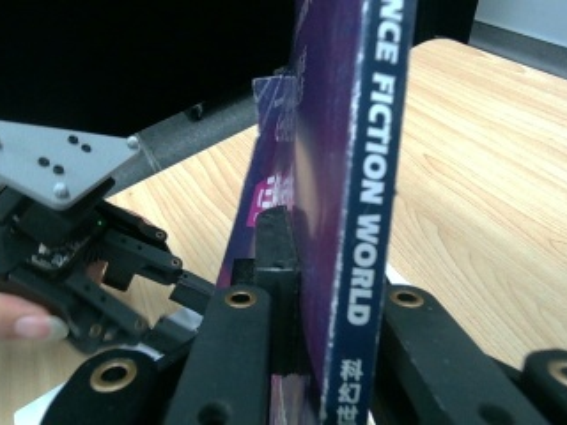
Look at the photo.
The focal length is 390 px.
Would you say the spot at (172, 94) or the purple science-fiction magazine at pixel (371, 133) is farther from the camera?
Answer:
the spot at (172, 94)
From this vantage point, how far off is the spot at (463, 165)?
Answer:
345 millimeters
Which is the far one, the spot at (275, 248) or the spot at (482, 200)?
Answer:
the spot at (482, 200)
Compute the depth of the spot at (98, 282) in camera coordinates.
Answer:
237 millimeters
Which of the two, the spot at (493, 149) or the spot at (443, 64), is further from the camera?
Answer:
the spot at (443, 64)
